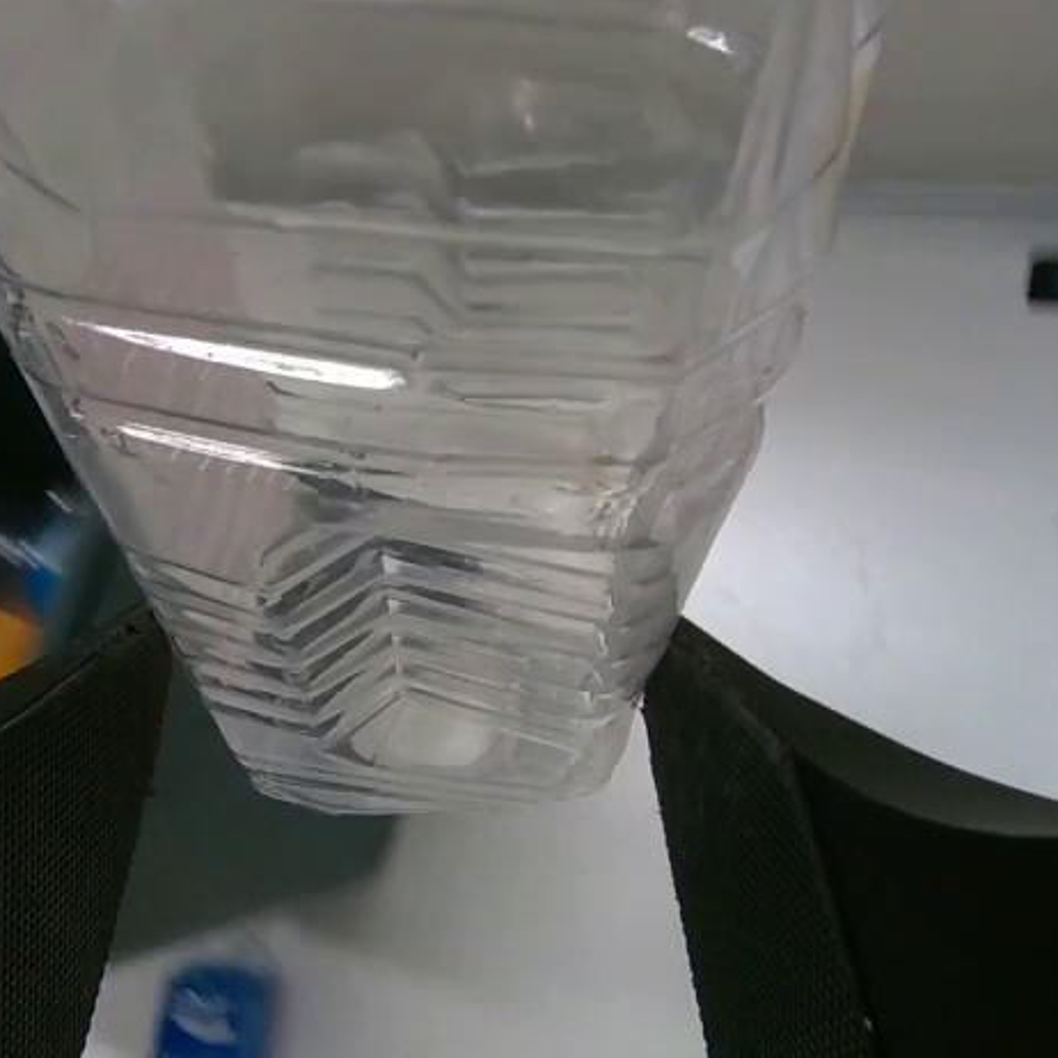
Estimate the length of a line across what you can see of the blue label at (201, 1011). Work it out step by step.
Physical size: about 6.5 cm
Opposite edges: (161, 1011), (271, 1011)
Size in pixels = 271 - 161 = 110 px
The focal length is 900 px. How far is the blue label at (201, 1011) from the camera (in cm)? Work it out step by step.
Depth = focal length * physical size / size in pixels = 900 * 6.5 / 110 = 53.2 cm
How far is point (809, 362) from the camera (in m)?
0.552
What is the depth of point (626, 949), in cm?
49.8
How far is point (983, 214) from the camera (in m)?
0.538
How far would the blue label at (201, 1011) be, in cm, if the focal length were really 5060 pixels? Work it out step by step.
Depth = focal length * physical size / size in pixels = 5060 * 6.5 / 110 = 299.0 cm
